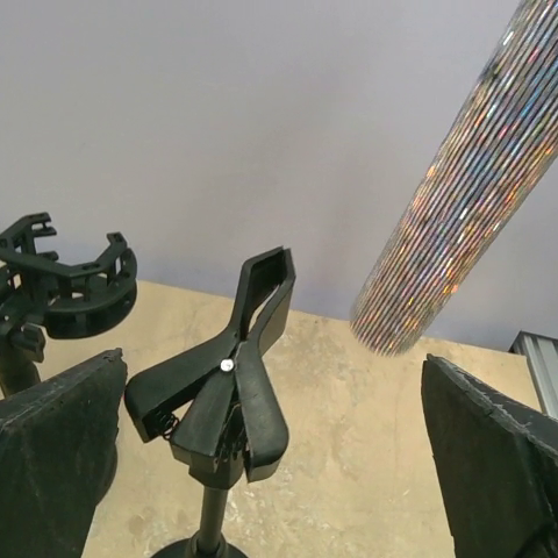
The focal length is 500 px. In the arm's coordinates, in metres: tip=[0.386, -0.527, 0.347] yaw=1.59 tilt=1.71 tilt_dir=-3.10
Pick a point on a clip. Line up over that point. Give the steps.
Clip: pixel (224, 372)
Where the gripper would land: (270, 386)
Offset right in the picture ~ -0.014 m
Offset up in the picture ~ 0.003 m
Picture right, in the arm's axes = (cos(yaw), sin(yaw)) = (cos(1.59), sin(1.59)) = (-0.019, 1.000)
Picture up, in the arm's axes = (-sin(yaw), cos(yaw)) = (-1.000, -0.019)
Move = offset right * picture right + offset up * picture up = -0.014 * (-0.019, 1.000) + 0.003 * (-1.000, -0.019) = (-0.003, -0.014) m
Target = tip + move = (0.386, -0.527) + (-0.003, -0.014) = (0.383, -0.541) m
Distance to move = sqrt((-0.003)**2 + (-0.014)**2) = 0.014 m
Lined up already (within 0.02 m)? 0.014 < 0.02, so yes
